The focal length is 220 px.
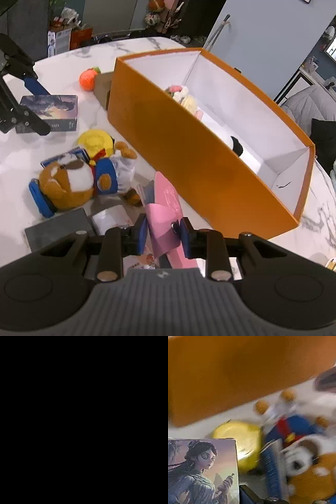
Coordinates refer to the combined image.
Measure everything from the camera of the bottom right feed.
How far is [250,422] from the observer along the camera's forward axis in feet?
0.882

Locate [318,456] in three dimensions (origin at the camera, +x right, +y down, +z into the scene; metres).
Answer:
(0.057, 0.029, 0.181)

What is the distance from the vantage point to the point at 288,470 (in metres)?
0.184

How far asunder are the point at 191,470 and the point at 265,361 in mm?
157

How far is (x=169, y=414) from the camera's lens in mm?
229

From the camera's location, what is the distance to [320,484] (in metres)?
0.170

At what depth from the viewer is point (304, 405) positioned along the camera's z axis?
310 millimetres

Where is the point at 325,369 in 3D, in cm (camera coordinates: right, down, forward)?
(12.7, -8.5, 35.7)

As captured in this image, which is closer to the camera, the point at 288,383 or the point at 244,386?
the point at 244,386

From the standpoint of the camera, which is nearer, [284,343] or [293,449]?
[293,449]

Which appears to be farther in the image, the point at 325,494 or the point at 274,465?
the point at 274,465

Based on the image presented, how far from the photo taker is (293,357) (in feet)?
0.884

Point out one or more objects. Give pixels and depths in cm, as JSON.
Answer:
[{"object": "illustrated card box", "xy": [196, 496], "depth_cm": 12.0}, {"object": "orange storage bin", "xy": [247, 368], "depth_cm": 23.3}]

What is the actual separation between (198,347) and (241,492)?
118 millimetres

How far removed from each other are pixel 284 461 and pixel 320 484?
38mm

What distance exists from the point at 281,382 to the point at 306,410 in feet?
0.167

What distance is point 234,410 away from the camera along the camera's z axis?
0.275 m

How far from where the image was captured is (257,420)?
0.273 meters
